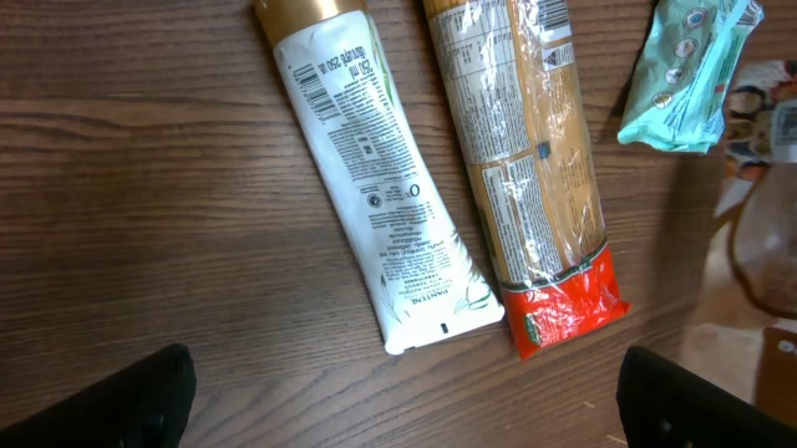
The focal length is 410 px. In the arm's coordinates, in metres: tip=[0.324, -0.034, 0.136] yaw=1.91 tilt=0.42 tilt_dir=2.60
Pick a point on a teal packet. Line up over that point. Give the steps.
Teal packet: at (701, 30)
Spot straight below the gripper: (314, 237)
Gap right in the picture ≈ 0.247 m
Gap up in the picture ≈ 0.129 m
Picture right, in the arm's axes = (cos(yaw), sin(yaw)) = (cos(1.91), sin(1.91)) = (-0.333, 0.943)
Picture up, in the arm's axes = (-sin(yaw), cos(yaw)) = (-0.943, -0.333)
Move = gap right × picture right + gap up × picture up = 0.247 × (-0.333, 0.943) + 0.129 × (-0.943, -0.333) = (-0.204, 0.190) m
New position = tip + move = (0.324, -0.034) + (-0.204, 0.190) = (0.120, 0.156) m
Length of the move = √((-0.204)² + 0.190²) = 0.279 m
Lined up before moving (within 0.02 m)? 0.279 ≥ 0.02, so no
